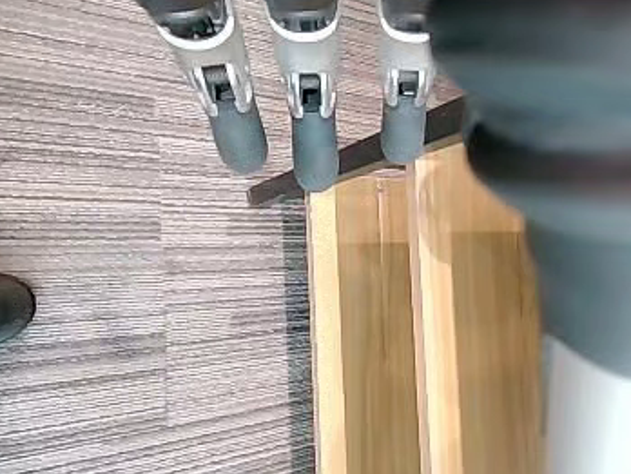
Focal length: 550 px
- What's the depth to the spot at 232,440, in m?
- Approximately 0.609 meters.
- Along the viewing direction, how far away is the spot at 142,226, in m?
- Depth: 0.579 meters.
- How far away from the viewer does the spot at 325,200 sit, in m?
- That's 0.565 meters.
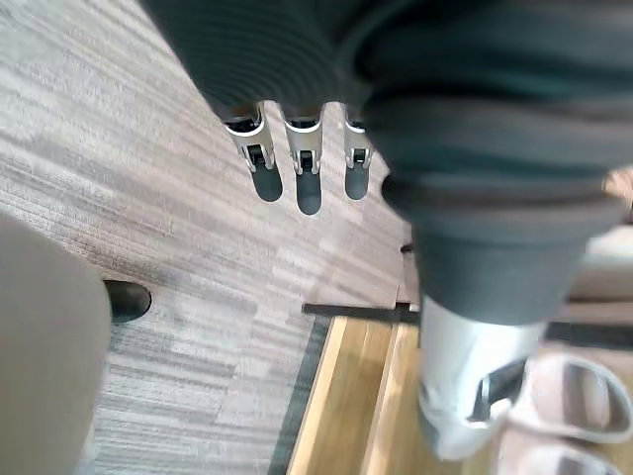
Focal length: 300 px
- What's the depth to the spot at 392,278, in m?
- Approximately 0.846 meters.
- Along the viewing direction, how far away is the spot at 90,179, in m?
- Depth: 0.484 meters.
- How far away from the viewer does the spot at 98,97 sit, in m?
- That's 0.498 meters.
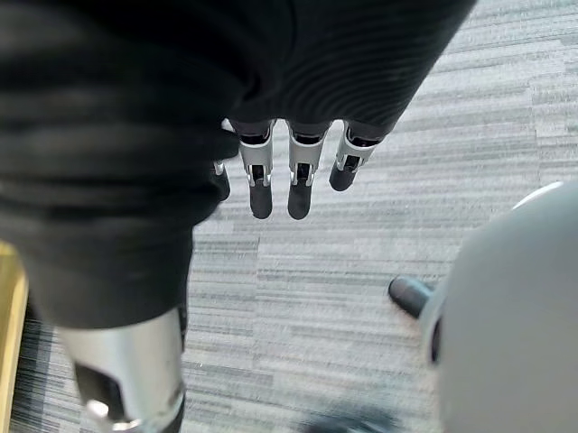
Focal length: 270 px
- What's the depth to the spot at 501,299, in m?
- Approximately 0.164 meters.
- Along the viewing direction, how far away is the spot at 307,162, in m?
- Depth: 0.133 meters.
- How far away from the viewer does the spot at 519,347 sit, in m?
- That's 0.151 meters.
